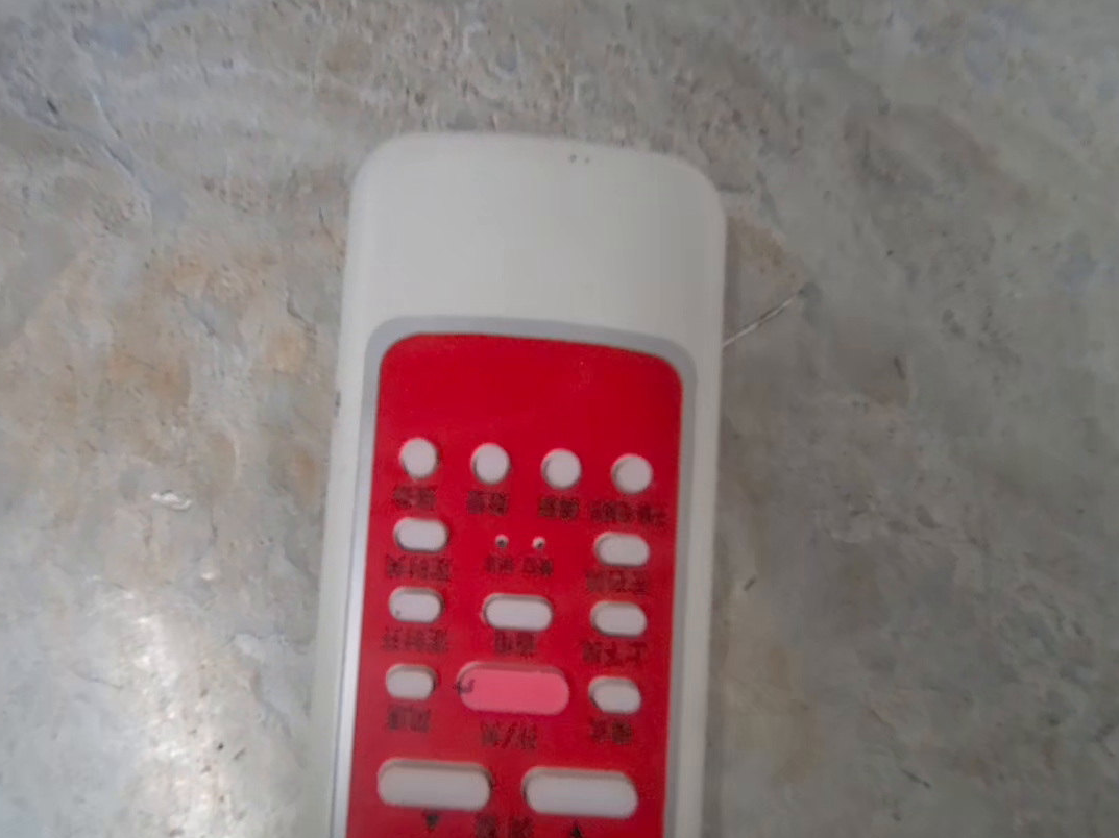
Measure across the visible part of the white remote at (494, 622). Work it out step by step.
Real size ≈ 5.3 cm
Endpoints: (320, 612), (707, 636)
Size in the image = √((707 − 320)² + (636 − 612)²) = 388 px
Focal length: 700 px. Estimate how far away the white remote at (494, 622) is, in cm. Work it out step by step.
Depth = focal length × real size / size in the image = 700 × 5.3 / 388 = 9.6 cm
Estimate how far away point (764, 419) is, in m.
0.12
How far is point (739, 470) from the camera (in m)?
0.12
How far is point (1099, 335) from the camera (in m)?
0.12
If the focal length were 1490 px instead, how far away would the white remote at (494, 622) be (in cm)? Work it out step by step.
Depth = focal length × real size / size in the image = 1490 × 5.3 / 388 = 20.4 cm
